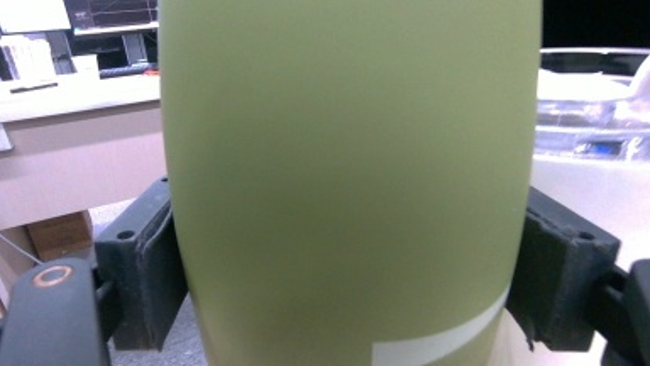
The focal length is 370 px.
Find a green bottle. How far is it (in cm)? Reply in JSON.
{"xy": [347, 65], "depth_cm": 4.8}
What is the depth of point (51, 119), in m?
1.175
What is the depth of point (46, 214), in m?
1.282
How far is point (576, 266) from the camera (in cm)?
6.7
